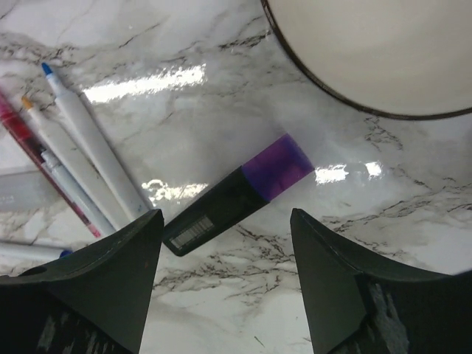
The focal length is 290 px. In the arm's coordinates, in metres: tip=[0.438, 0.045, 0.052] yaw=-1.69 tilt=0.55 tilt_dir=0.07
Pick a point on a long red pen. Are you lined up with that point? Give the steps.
Long red pen: at (12, 122)
Where the gripper would land: (231, 201)
Error right in the image ≈ -0.133 m
Error up in the image ≈ 0.044 m
Image right, in the arm's axes = (cos(yaw), sin(yaw)) = (cos(-1.69), sin(-1.69)) = (-0.119, -0.993)
Image up, in the arm's axes = (-sin(yaw), cos(yaw)) = (0.993, -0.119)
Move = error right × image right + error up × image up = -0.133 × (-0.119, -0.993) + 0.044 × (0.993, -0.119) = (0.060, 0.127) m
Goal = tip + move = (0.438, 0.045) + (0.060, 0.127) = (0.498, 0.172) m
Length of the move = √(0.060² + 0.127²) = 0.140 m
Lined up (within 0.02 m)? 0.140 ≥ 0.02, so no
